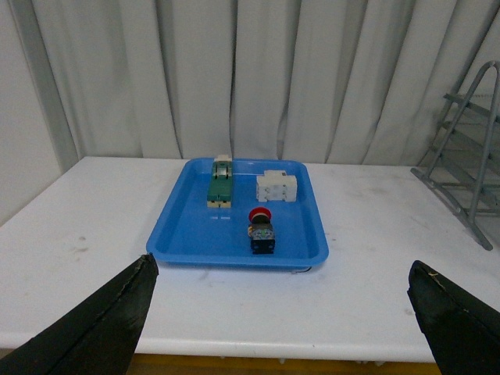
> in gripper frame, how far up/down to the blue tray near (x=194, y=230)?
253mm down.
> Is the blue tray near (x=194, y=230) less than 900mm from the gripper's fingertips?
Yes.
